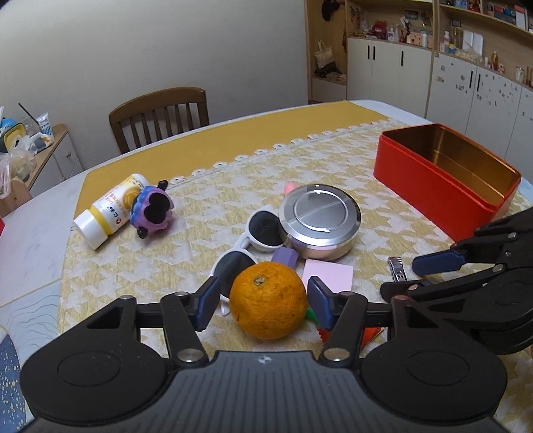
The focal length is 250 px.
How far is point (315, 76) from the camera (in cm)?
275.9
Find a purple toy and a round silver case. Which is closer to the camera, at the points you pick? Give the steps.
Purple toy: at (152, 206), depth ≈ 23.8 cm
Round silver case: at (319, 217), depth ≈ 21.5 cm
Compare the depths: 21.5 < 23.8
Closer to the camera: round silver case
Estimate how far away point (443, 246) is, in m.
0.218
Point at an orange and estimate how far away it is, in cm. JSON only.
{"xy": [267, 295], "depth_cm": 14.6}
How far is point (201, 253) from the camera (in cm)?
24.0
